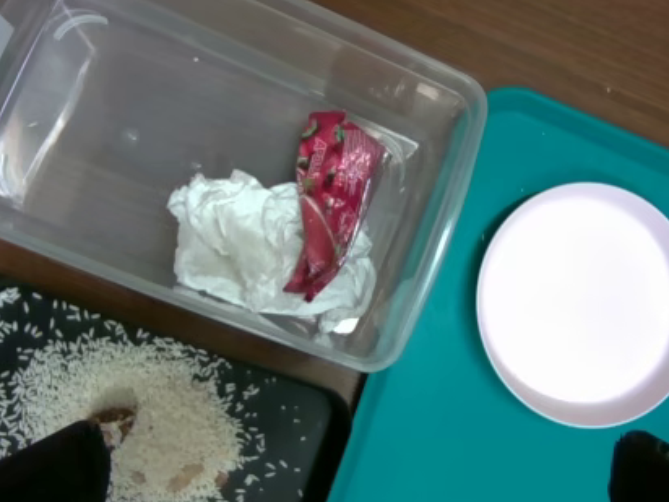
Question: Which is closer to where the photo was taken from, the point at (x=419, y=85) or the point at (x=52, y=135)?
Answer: The point at (x=419, y=85)

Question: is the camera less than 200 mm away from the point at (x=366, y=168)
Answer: No

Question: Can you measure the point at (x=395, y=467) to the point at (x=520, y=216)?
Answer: Approx. 210 mm

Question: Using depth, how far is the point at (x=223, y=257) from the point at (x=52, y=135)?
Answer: Approx. 161 mm

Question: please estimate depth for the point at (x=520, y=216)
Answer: Approx. 394 mm

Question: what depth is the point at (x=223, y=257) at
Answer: Approx. 341 mm

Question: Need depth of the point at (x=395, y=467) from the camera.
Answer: Approx. 384 mm

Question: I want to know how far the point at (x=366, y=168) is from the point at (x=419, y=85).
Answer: Approx. 65 mm

